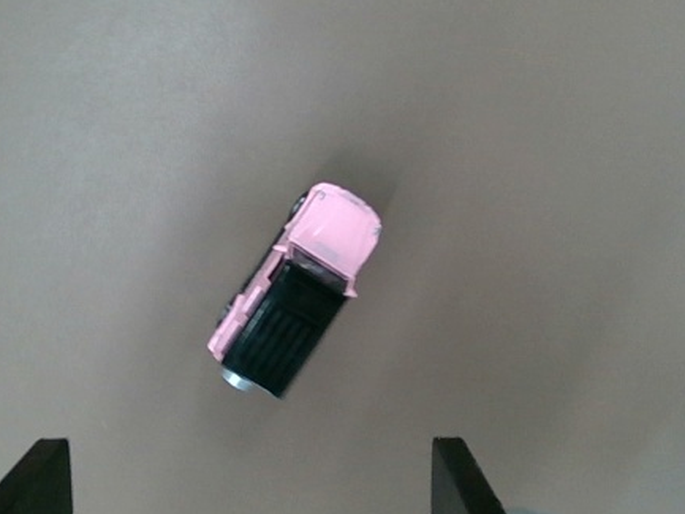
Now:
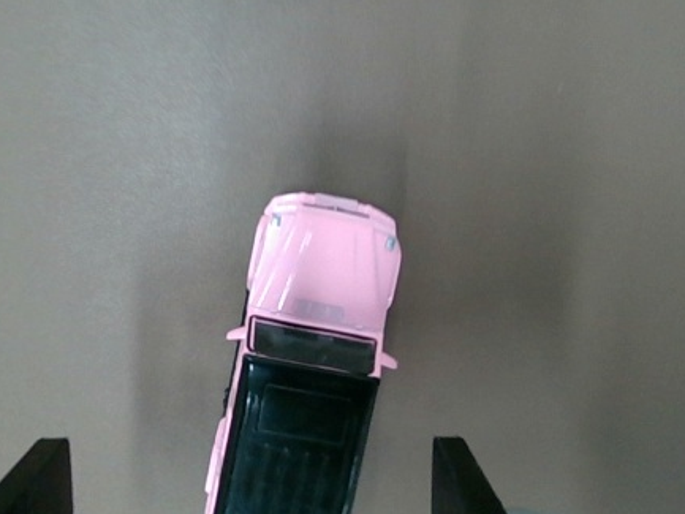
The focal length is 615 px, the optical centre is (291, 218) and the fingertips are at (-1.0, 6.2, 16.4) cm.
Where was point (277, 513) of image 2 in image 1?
[270, 348]
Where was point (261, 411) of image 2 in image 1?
[284, 291]
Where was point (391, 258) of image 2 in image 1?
[372, 240]
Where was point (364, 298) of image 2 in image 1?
[351, 255]
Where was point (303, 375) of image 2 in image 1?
[311, 281]
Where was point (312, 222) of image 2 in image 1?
[339, 204]
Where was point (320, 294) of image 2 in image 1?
[329, 244]
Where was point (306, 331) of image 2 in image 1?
[316, 260]
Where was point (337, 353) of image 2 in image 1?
[329, 278]
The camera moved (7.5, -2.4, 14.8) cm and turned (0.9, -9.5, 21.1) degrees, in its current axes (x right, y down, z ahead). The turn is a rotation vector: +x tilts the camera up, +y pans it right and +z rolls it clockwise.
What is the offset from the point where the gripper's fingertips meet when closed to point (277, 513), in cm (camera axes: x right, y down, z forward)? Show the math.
Match in image 1: (270, 348)
Lens distortion: small
With the camera's turn undone = (270, 348) rotated by (-0.9, 9.5, -21.1) degrees = (421, 340)
Disparity in y = 340 - 513 = -173 px
Pixels from centre = 340 - 218 = 122 px
Depth = (focal length * move down - pixels from centre * move ahead) / disparity = (615 * (-2.4) - 122 * 14.8) / (-173) = (-1476 - 1805.6) / (-173) = -3281.6 / (-173) = 19.0 cm
Right of the camera = (x - centre x) * depth / focal length = (277 - 291) * 19.0 / 615 = -0.4 cm
Down from the camera = (y - centre y) * depth / focal length = (513 - 218) * 19.0 / 615 = 9.1 cm
Offset = (right, down, depth) - fingertips = (-0.4, 9.1, 19.0) - (-1.0, 6.2, 16.4) = (0.6, 2.9, 2.6) cm
Is that point where the fingertips would close? no
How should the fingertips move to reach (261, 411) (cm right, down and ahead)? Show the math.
Match in image 1: (284, 291)
Lens distortion: small
With the camera's turn undone = (284, 291) rotated by (-0.9, 9.5, -21.1) degrees = (414, 281)
Disparity in x = 414 - 261 = 153 px
Pixels from centre = 414 - 291 = 123 px
Depth = (focal length * move right - pixels from centre * move ahead) / disparity = (615 * 7.5 - 123 * 14.8) / 153 = (4612.5 - 1820.4) / 153 = 2792.1 / 153 = 18.2 cm
Right of the camera = (x - centre x) * depth / focal length = (261 - 291) * 18.2 / 615 = -0.9 cm
Down from the camera = (y - centre y) * depth / focal length = (411 - 218) * 18.2 / 615 = 5.7 cm
Offset = (right, down, depth) - fingertips = (-0.9, 5.7, 18.2) - (-1.0, 6.2, 16.4) = (0.1, -0.5, 1.8) cm
Is that point where the fingertips would close? no
